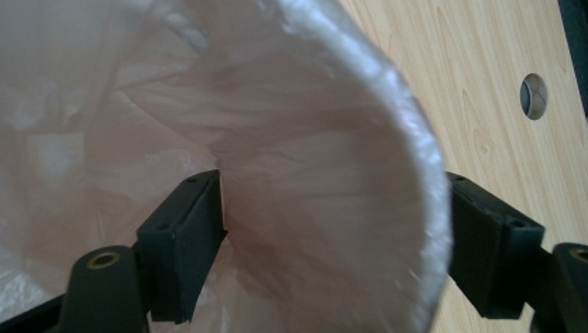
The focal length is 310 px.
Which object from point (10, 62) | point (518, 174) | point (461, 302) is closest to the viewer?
point (10, 62)

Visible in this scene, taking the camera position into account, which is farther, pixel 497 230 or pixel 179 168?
pixel 179 168

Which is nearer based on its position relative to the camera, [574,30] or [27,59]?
[27,59]

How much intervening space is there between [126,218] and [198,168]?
47mm

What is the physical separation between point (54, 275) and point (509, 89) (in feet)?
1.305

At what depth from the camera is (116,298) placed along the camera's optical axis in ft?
0.172

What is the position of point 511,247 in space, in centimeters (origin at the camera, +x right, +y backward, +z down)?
(4.7, -6.6, 1.7)

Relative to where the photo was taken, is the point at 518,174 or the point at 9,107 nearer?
the point at 9,107

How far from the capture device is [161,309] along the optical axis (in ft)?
0.226

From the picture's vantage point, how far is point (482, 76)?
0.292 m

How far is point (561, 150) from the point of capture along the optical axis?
1.150 feet

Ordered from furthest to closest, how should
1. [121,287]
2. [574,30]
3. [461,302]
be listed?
[574,30]
[461,302]
[121,287]

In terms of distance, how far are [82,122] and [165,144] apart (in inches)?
1.71

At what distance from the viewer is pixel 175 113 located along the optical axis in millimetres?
166

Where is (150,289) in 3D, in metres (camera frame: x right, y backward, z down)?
(-0.031, -0.066, 0.027)

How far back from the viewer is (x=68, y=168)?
0.162 m

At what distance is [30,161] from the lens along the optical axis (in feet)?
0.495

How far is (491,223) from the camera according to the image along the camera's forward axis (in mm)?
69

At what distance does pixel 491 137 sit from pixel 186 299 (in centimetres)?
32.2

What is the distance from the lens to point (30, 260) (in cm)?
15.1

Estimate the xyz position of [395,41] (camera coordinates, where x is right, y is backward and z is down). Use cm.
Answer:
(8.2, -24.7, -10.1)

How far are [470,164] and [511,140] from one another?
0.218ft

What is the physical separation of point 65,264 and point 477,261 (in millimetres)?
186
